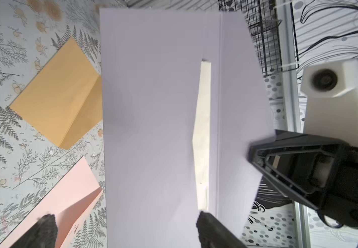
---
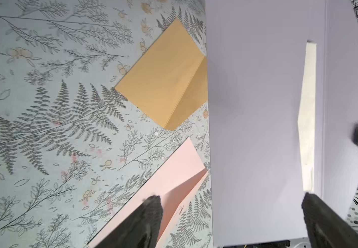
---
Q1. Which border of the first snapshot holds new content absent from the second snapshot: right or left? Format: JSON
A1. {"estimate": "right"}

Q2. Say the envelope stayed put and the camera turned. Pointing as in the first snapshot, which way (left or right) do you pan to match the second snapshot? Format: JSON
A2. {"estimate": "left"}

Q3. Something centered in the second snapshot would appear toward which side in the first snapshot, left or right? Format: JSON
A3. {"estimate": "left"}

